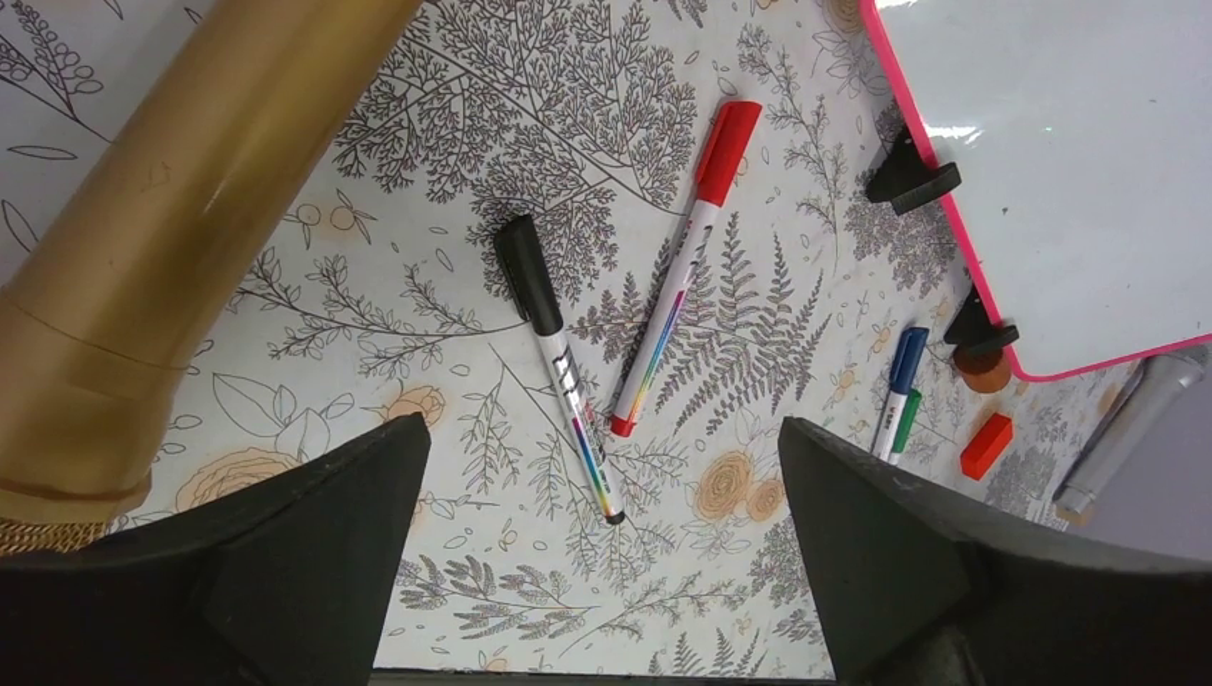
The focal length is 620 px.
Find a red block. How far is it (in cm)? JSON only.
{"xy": [995, 435], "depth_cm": 47.6}
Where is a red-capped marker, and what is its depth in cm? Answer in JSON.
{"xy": [738, 115], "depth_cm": 23.4}
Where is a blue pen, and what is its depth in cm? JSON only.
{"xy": [911, 346], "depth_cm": 36.7}
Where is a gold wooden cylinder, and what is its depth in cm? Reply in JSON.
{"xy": [119, 289], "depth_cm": 12.3}
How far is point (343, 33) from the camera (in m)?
0.137
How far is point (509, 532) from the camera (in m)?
0.248
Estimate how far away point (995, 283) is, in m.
0.352
